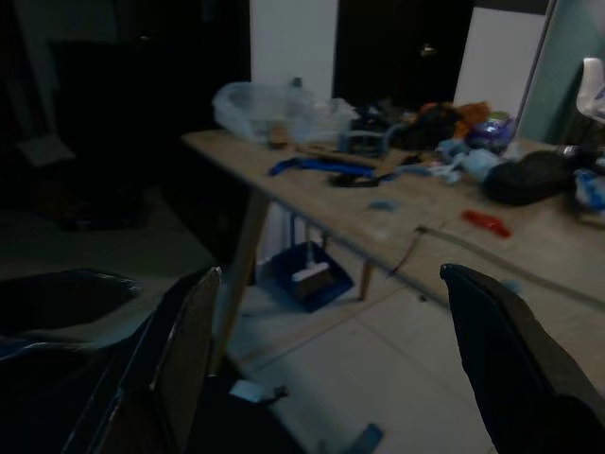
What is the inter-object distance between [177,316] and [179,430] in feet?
0.07

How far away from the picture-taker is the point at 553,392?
0.07 m

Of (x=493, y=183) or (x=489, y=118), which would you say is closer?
(x=493, y=183)

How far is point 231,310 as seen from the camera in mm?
900

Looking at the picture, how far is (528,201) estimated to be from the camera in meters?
0.53

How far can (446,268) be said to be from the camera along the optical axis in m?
0.12

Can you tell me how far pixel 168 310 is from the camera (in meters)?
0.08

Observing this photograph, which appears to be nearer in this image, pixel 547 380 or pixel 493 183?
pixel 547 380

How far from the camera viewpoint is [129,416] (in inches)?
2.50

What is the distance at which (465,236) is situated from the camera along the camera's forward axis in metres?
0.46

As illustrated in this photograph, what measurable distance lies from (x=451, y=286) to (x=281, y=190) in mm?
485

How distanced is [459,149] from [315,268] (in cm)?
83.8

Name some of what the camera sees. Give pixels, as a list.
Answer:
- blue dustpan (285, 266)

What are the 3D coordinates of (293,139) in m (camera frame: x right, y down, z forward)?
(-0.020, -0.165, 0.768)

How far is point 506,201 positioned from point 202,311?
54.1 cm

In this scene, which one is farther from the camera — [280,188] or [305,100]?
[305,100]

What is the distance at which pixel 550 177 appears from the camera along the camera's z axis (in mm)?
538

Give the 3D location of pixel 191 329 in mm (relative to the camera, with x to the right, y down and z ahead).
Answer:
(-25, 24, 84)
